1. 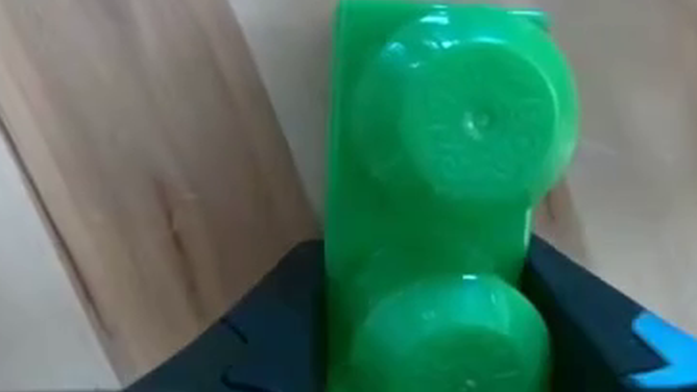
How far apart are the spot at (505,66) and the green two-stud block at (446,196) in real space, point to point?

approx. 0.7 in

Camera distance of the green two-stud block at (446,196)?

approx. 3.2 in

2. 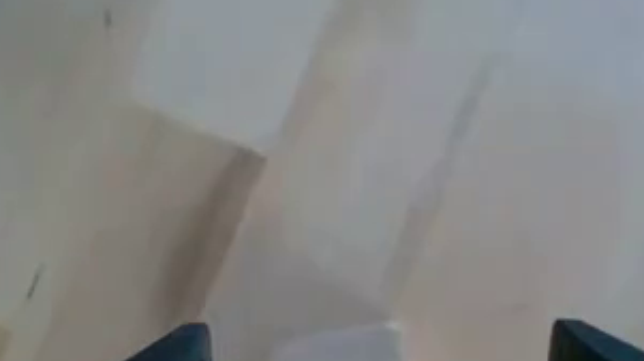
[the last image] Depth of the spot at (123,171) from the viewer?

approx. 7.1 in

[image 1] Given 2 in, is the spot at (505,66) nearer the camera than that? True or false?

false

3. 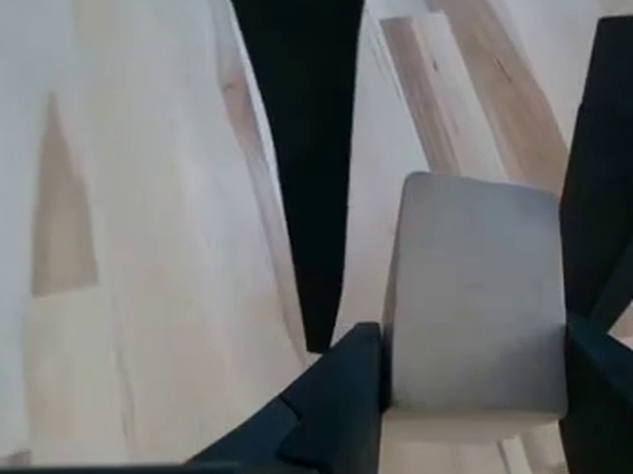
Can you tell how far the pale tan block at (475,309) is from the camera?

approx. 4.1 in

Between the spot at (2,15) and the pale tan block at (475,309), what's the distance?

approx. 14.6 in

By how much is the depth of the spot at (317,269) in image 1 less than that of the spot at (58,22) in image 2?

3.7 in

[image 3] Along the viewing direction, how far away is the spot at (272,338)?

approx. 12.0 in

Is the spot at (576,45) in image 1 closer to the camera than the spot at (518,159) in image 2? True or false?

true

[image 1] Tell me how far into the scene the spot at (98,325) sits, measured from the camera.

approx. 4.1 in

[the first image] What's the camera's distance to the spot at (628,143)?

approx. 4.2 in

